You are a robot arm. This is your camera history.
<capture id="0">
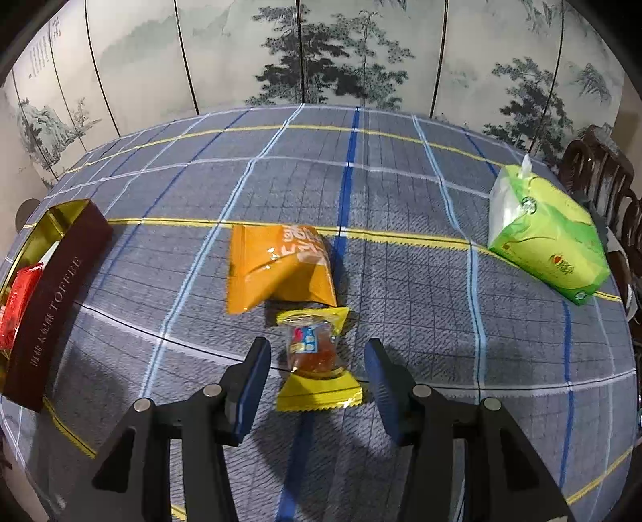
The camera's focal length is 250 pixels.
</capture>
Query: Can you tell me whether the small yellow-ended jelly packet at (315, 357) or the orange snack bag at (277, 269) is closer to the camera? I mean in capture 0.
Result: The small yellow-ended jelly packet.
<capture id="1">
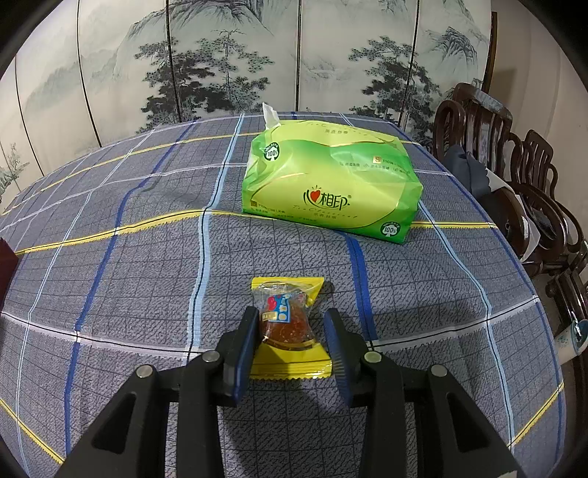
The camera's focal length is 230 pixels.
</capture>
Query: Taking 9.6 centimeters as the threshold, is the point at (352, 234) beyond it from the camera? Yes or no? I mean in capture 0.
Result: Yes.
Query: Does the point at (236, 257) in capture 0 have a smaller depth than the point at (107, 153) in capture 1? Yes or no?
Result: Yes.
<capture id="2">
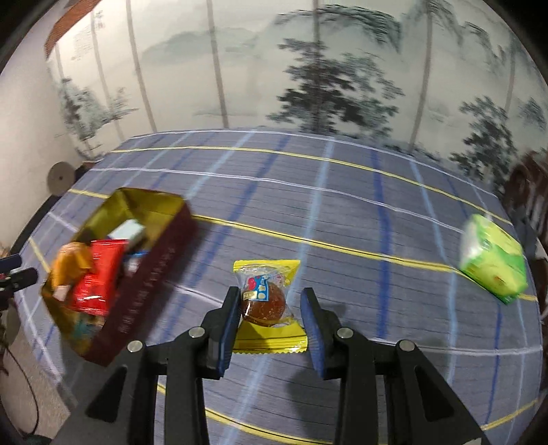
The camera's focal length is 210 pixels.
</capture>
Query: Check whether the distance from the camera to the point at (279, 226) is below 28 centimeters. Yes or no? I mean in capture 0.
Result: Yes.
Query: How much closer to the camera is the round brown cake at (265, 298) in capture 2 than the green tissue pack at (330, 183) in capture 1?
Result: 4.0 centimeters.
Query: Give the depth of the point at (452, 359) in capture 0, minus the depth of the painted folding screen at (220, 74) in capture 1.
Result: -50.1 centimeters.
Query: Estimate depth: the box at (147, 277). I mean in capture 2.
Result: 20.0 centimeters.
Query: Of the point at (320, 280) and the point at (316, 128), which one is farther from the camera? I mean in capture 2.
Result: The point at (316, 128).
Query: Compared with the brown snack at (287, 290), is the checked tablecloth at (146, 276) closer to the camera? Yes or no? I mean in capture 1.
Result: No.
